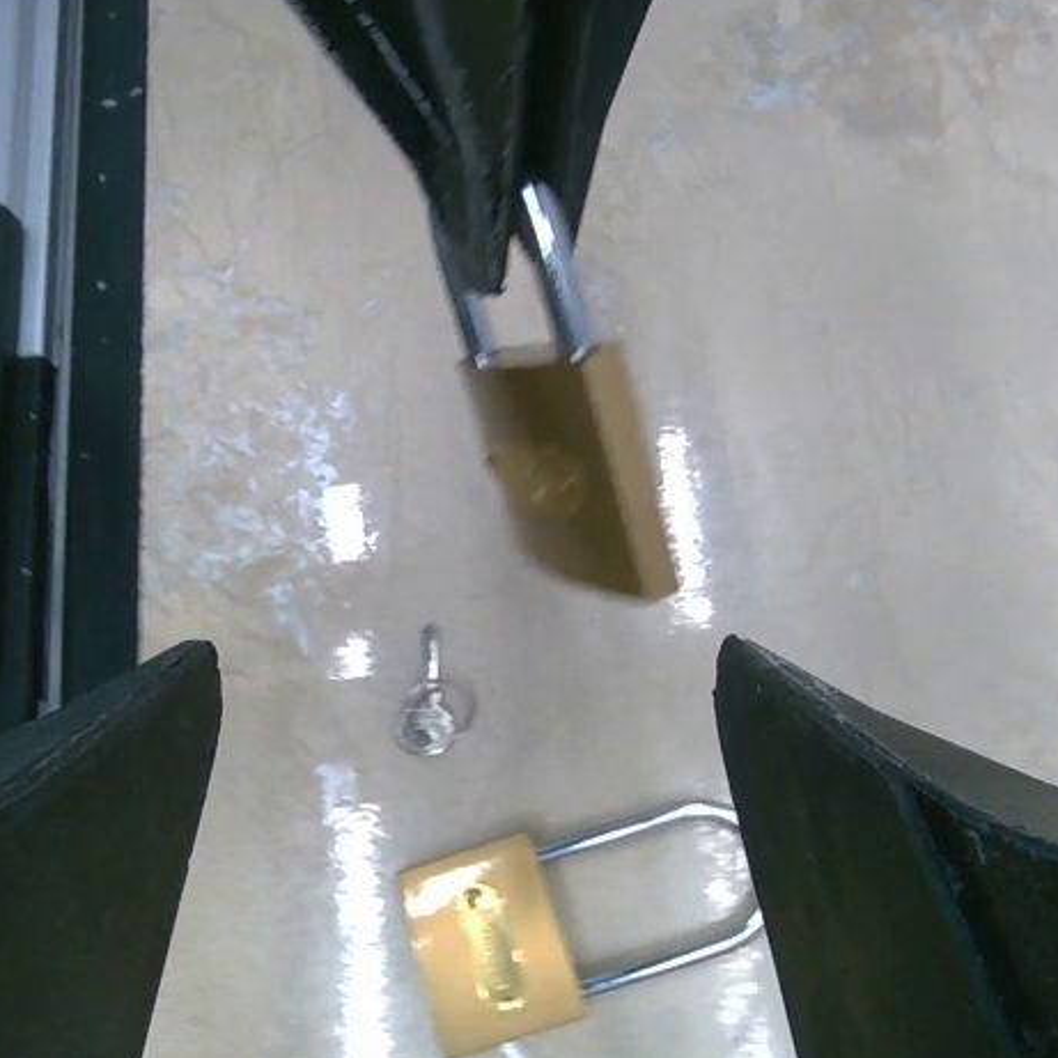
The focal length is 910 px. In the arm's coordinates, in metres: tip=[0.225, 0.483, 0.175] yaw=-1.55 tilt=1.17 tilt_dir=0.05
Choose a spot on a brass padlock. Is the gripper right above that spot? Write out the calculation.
Brass padlock: pixel (563, 432)
Spot straight below the gripper: (512, 743)
Offset right in the picture ≈ 0.017 m
Offset up in the picture ≈ 0.044 m
Picture right, in the arm's axes = (cos(yaw), sin(yaw)) = (cos(-1.55), sin(-1.55)) = (0.021, -1.000)
Picture up, in the arm's axes = (-sin(yaw), cos(yaw)) = (1.000, 0.021)
Move = offset right × picture right + offset up × picture up = 0.017 × (0.021, -1.000) + 0.044 × (1.000, 0.021) = (0.044, -0.016) m
New position = tip + move = (0.225, 0.483) + (0.044, -0.016) = (0.269, 0.467) m
Length of the move = √(0.044² + (-0.016)²) = 0.047 m
Lined up (within 0.02 m)? 0.047 ≥ 0.02, so no
